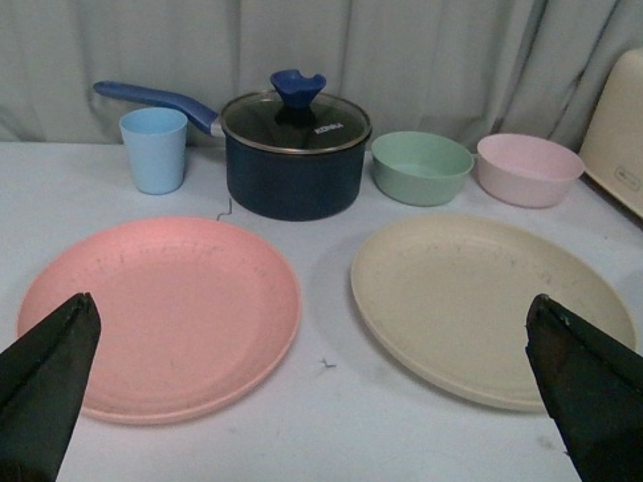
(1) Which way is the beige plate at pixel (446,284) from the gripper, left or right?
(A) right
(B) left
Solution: (A) right
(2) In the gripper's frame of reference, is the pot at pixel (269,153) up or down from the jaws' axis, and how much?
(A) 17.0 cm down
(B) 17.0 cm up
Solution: (A) 17.0 cm down
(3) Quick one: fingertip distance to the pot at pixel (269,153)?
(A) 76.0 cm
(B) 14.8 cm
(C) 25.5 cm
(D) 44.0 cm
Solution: (D) 44.0 cm
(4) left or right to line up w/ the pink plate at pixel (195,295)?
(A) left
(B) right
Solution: (A) left
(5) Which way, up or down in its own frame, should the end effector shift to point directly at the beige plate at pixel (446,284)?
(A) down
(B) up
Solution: (A) down
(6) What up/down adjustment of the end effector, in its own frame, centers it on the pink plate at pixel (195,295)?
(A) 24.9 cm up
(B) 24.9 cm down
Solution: (B) 24.9 cm down
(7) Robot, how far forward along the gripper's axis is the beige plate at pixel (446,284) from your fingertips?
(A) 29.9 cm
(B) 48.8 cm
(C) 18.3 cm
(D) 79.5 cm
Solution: (A) 29.9 cm
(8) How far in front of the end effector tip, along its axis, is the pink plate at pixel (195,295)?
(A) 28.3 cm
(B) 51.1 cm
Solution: (A) 28.3 cm
